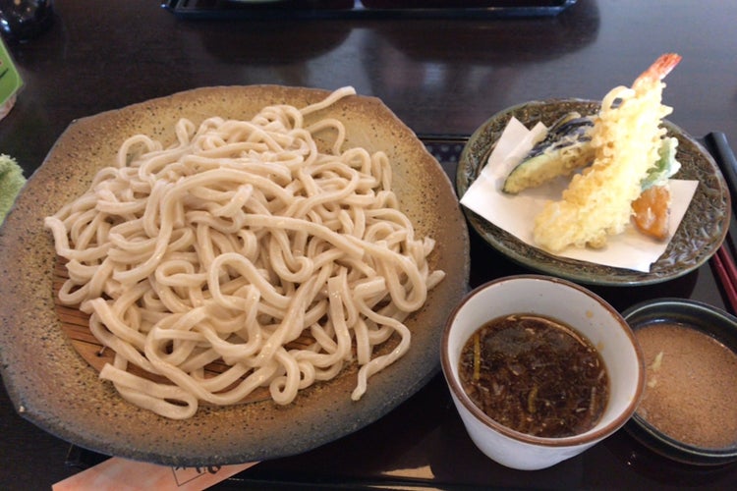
Query: Find the depth of the speckled glazed plate at 680,246. Measure in millimetres. Roughly is fine.
Result: 411 millimeters or so.
Query: Compare the bowl rim at 529,437 with the white ceramic bowl at 570,314: which one is closer to the camera?
Result: The closer one is the bowl rim.
Query: For this image, determine the depth of the dark dipping sauce at 536,375. Measure in millimetres. Roughly is fine.
Result: About 328 millimeters from the camera.
Query: How far is pixel 359,220 from where the picture was taken, in millimetres? Roughly is fine.
Result: Roughly 407 millimeters.
Query: Give me the range from the camera to pixel 203,219. Measure in millimetres. Roughly is fine.
Result: I'd say 379 millimeters.
Query: Estimate depth: pixel 687,413. Measure in millimetres. Roughly is fine.
Result: The depth is 343 millimeters.
